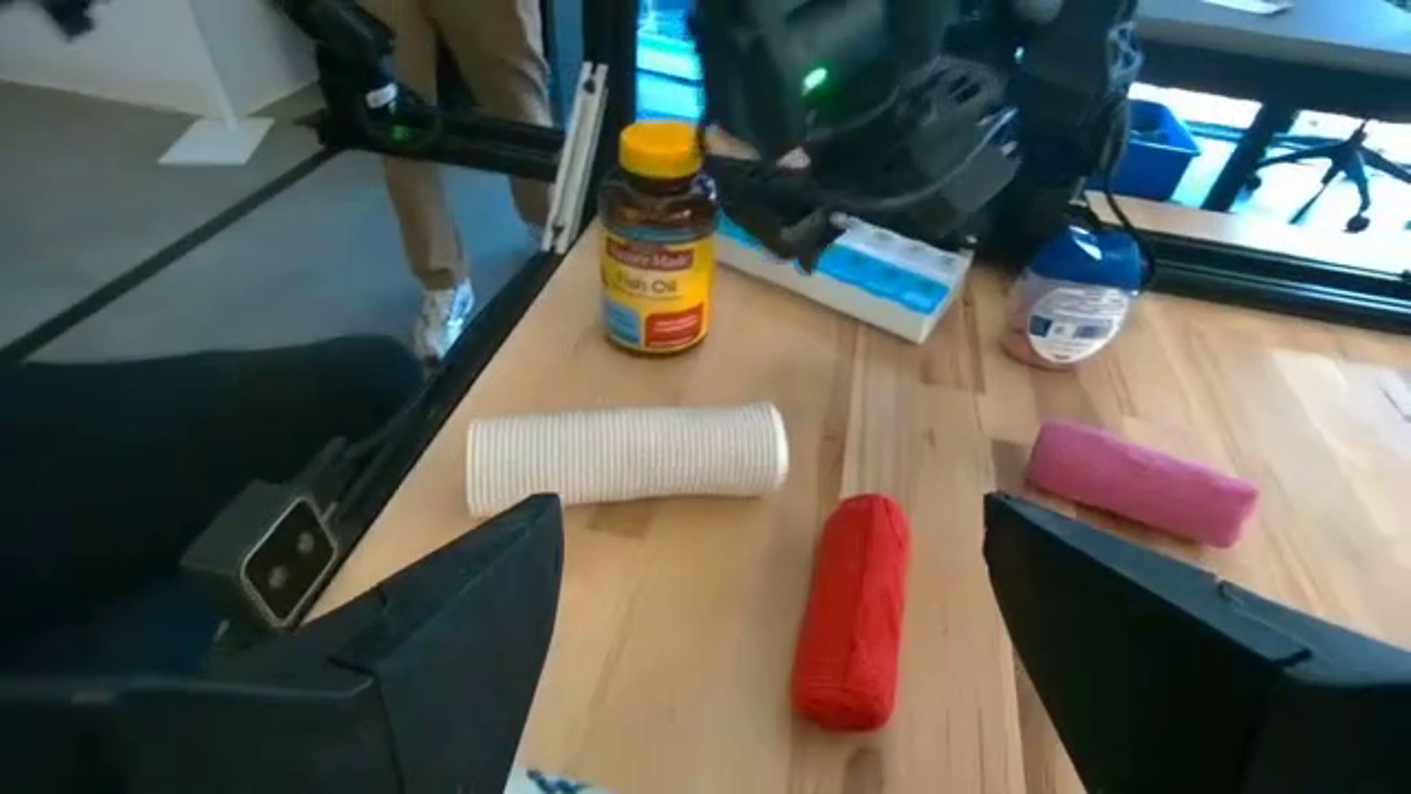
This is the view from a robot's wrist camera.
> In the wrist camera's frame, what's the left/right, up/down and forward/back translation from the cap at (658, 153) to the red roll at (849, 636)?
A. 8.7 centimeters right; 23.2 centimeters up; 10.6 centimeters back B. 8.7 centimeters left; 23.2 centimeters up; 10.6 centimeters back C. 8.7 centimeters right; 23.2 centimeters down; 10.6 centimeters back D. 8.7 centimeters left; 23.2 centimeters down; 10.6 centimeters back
C.
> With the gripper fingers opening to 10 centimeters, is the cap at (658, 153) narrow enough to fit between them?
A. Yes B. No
A.
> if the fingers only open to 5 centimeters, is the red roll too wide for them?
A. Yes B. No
B.
